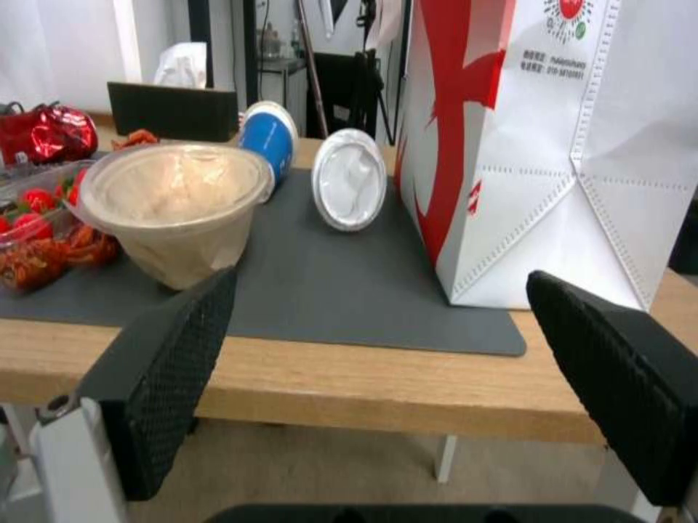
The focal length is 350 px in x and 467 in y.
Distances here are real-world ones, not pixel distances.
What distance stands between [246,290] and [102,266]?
0.145 m

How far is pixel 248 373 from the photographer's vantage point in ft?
0.808

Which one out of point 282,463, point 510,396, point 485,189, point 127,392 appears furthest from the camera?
point 282,463

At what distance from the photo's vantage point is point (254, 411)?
0.243 m

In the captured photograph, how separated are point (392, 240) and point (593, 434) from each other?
0.243 metres

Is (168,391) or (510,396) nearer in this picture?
(168,391)

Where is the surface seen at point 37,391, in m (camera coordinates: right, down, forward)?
(-0.215, 0.065, 0.242)

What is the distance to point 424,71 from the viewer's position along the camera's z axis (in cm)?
37.8

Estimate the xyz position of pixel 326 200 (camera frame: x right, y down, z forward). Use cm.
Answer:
(-2.8, -5.8, 42.2)

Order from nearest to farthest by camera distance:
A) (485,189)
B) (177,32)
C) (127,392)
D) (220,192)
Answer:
1. (127,392)
2. (485,189)
3. (220,192)
4. (177,32)

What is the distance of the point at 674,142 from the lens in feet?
0.912

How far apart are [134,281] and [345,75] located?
2.572 meters

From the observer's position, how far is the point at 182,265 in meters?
0.285

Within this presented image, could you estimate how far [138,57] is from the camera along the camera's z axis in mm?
781

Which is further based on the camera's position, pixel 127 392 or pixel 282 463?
pixel 282 463

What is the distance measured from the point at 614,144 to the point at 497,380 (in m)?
0.172

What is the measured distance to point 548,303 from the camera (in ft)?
0.359

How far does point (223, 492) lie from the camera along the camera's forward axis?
3.292 feet

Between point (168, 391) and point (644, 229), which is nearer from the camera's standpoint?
point (168, 391)

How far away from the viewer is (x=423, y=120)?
0.380 meters

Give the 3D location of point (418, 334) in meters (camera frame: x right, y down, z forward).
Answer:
(0.055, 0.043, 0.287)

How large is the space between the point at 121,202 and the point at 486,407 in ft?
1.059

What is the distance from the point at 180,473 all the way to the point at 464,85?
3.650ft
